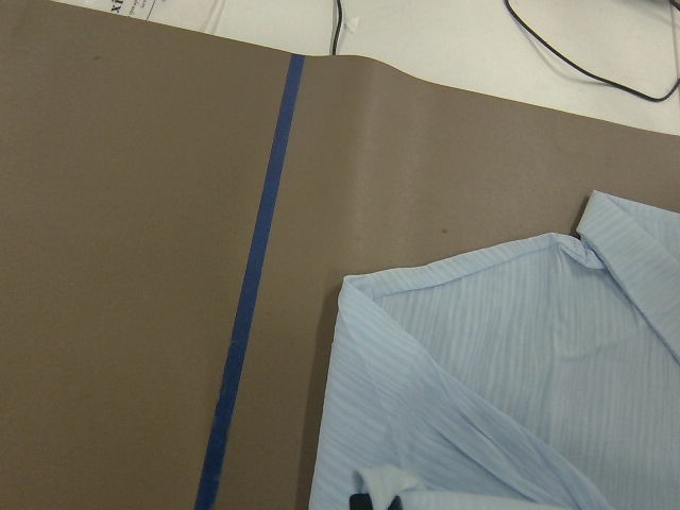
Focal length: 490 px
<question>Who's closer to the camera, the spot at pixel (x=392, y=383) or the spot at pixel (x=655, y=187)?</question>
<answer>The spot at pixel (x=392, y=383)</answer>
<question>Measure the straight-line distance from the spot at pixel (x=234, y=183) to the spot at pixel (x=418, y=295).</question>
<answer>0.139 m</answer>
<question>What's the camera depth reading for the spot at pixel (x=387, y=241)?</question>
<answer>0.325 m</answer>
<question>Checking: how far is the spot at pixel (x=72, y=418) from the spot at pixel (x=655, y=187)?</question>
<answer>0.417 m</answer>
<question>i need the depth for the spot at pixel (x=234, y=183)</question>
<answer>0.322 m</answer>
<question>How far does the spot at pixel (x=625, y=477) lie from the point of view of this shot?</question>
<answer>0.298 m</answer>
